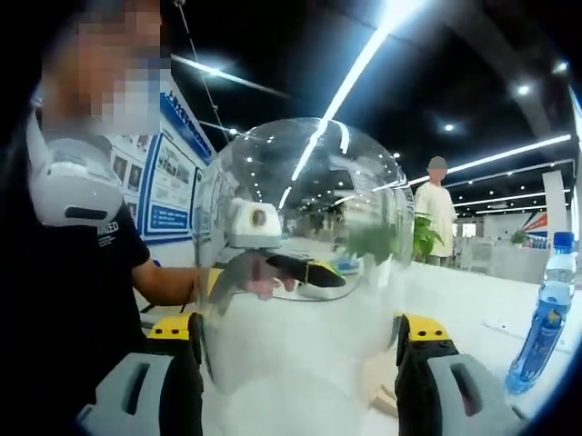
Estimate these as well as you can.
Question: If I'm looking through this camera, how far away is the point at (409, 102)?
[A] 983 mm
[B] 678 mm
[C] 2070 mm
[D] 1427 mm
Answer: C

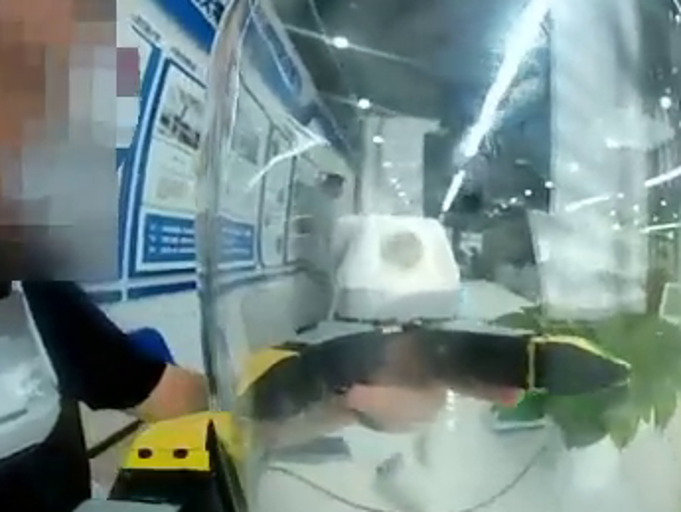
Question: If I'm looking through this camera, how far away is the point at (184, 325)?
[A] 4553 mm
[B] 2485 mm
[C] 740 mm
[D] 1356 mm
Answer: B

